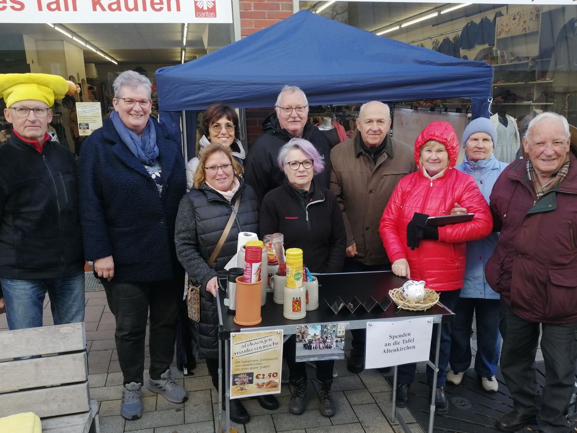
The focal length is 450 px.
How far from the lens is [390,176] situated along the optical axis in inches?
124

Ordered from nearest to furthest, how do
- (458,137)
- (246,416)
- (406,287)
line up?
(406,287), (246,416), (458,137)

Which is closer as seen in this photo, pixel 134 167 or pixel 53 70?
pixel 134 167

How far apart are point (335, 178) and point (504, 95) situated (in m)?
3.63

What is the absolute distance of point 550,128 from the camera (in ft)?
7.76

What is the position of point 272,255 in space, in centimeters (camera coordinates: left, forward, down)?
(9, 248, 22)

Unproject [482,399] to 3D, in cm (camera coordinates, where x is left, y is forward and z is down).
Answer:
(-134, 309, 126)

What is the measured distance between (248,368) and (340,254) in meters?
1.04

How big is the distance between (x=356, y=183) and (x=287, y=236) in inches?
28.8

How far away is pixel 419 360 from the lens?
2393 millimetres

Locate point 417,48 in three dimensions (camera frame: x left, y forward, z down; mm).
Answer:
(-1155, 4008, -1497)

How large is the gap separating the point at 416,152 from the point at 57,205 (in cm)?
213

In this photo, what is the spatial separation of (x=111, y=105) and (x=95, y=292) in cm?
212

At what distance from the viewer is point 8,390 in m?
2.11

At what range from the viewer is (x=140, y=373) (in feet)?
9.72

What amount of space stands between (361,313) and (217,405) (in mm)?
1382

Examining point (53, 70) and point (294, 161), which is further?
point (53, 70)

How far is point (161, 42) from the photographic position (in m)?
4.93

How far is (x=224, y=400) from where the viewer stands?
3125 millimetres

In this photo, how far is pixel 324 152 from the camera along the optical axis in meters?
3.39

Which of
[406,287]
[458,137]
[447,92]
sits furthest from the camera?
[458,137]

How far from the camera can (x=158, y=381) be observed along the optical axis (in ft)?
10.3

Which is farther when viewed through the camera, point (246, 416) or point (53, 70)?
point (53, 70)
